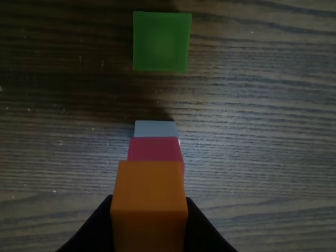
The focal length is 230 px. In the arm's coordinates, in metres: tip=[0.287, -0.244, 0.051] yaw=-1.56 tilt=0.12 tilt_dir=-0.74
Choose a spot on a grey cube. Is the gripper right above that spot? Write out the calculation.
Grey cube: at (155, 129)
Going straight down, the gripper lands at: (146, 210)
Offset right in the picture ~ 0.007 m
Offset up in the picture ~ 0.016 m
Picture right, in the arm's axes = (cos(yaw), sin(yaw)) = (cos(-1.56), sin(-1.56)) = (0.011, -1.000)
Picture up, in the arm's axes = (-sin(yaw), cos(yaw)) = (1.000, 0.011)
Move = offset right * picture right + offset up * picture up = 0.007 * (0.011, -1.000) + 0.016 * (1.000, 0.011) = (0.016, -0.007) m
New position = tip + move = (0.287, -0.244) + (0.016, -0.007) = (0.303, -0.251) m
Distance to move = sqrt(0.016**2 + (-0.007)**2) = 0.017 m
Lined up (within 0.02 m)? 0.017 < 0.02, so yes
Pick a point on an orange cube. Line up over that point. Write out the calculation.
Orange cube: at (150, 199)
Going straight down, the gripper lands at: (146, 210)
Offset right in the picture ~ 0.001 m
Offset up in the picture ~ 0.017 m
Picture right, in the arm's axes = (cos(yaw), sin(yaw)) = (cos(-1.56), sin(-1.56)) = (0.011, -1.000)
Picture up, in the arm's axes = (-sin(yaw), cos(yaw)) = (1.000, 0.011)
Move = offset right * picture right + offset up * picture up = 0.001 * (0.011, -1.000) + 0.017 * (1.000, 0.011) = (0.017, -0.001) m
New position = tip + move = (0.287, -0.244) + (0.017, -0.001) = (0.304, -0.245) m
Distance to move = sqrt(0.017**2 + (-0.001)**2) = 0.017 m
Lined up to begin with (within 0.02 m)? 0.017 < 0.02, so yes
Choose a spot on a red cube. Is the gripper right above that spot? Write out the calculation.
Red cube: at (156, 150)
Going straight down, the gripper lands at: (146, 210)
Offset right in the picture ~ 0.005 m
Offset up in the picture ~ 0.015 m
Picture right, in the arm's axes = (cos(yaw), sin(yaw)) = (cos(-1.56), sin(-1.56)) = (0.011, -1.000)
Picture up, in the arm's axes = (-sin(yaw), cos(yaw)) = (1.000, 0.011)
Move = offset right * picture right + offset up * picture up = 0.005 * (0.011, -1.000) + 0.015 * (1.000, 0.011) = (0.015, -0.005) m
New position = tip + move = (0.287, -0.244) + (0.015, -0.005) = (0.302, -0.249) m
Distance to move = sqrt(0.015**2 + (-0.005)**2) = 0.016 m
Lined up (within 0.02 m)? 0.016 < 0.02, so yes
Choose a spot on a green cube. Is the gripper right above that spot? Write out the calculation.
Green cube: at (162, 41)
Going straight down, the gripper lands at: (146, 210)
Offset right in the picture ~ 0.009 m
Offset up in the picture ~ 0.067 m
Picture right, in the arm's axes = (cos(yaw), sin(yaw)) = (cos(-1.56), sin(-1.56)) = (0.011, -1.000)
Picture up, in the arm's axes = (-sin(yaw), cos(yaw)) = (1.000, 0.011)
Move = offset right * picture right + offset up * picture up = 0.009 * (0.011, -1.000) + 0.067 * (1.000, 0.011) = (0.067, -0.008) m
New position = tip + move = (0.287, -0.244) + (0.067, -0.008) = (0.354, -0.252) m
Distance to move = sqrt(0.067**2 + (-0.008)**2) = 0.067 m
Lined up (within 0.02 m)? 0.067 >= 0.02, so no
